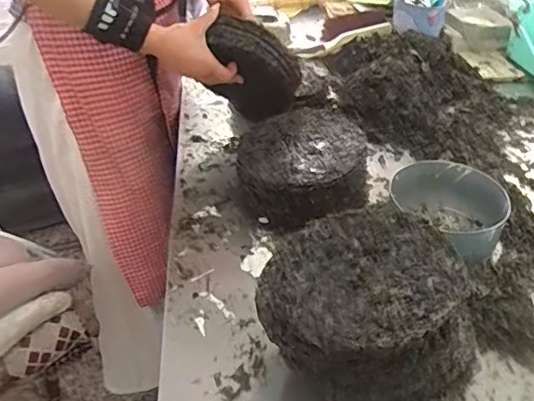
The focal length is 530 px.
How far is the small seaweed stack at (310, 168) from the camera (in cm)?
88.5
